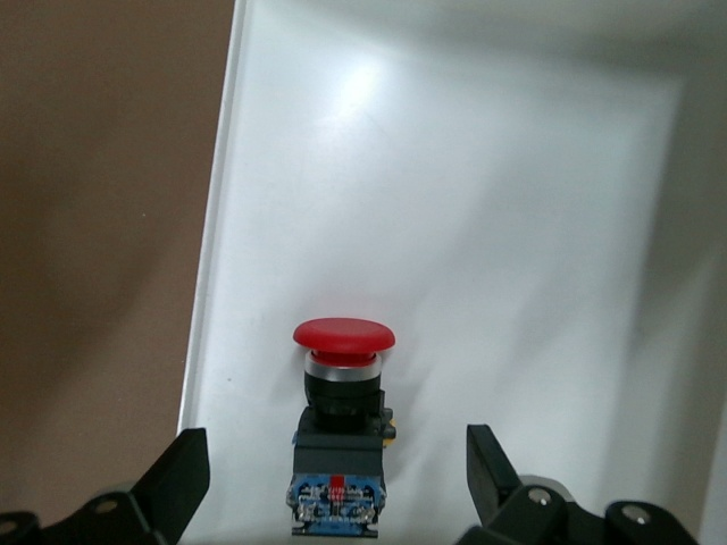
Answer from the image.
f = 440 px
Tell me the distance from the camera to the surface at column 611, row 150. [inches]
7.6 inches
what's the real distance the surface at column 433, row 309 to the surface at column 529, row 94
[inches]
4.1 inches
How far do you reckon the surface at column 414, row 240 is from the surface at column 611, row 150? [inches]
3.8 inches
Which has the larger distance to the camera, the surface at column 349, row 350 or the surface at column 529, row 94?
the surface at column 529, row 94
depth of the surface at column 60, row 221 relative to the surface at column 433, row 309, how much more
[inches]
5.5 inches
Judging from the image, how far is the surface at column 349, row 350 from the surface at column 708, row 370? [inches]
6.5 inches
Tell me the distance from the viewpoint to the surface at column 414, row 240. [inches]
7.4 inches
